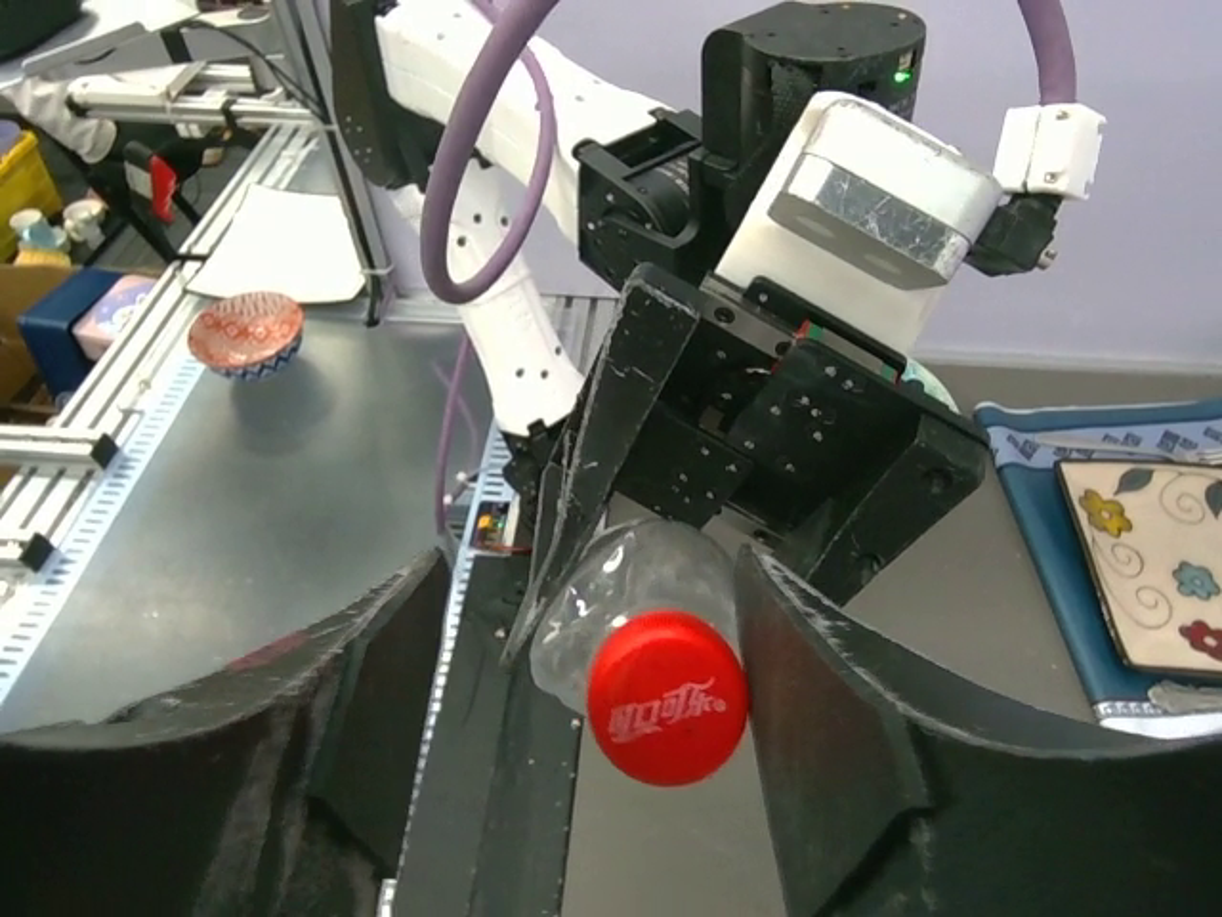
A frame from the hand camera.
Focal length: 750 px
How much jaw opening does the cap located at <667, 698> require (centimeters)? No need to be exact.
I'd estimate 3 centimeters.

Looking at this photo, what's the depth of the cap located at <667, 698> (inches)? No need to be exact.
It's about 5 inches away.

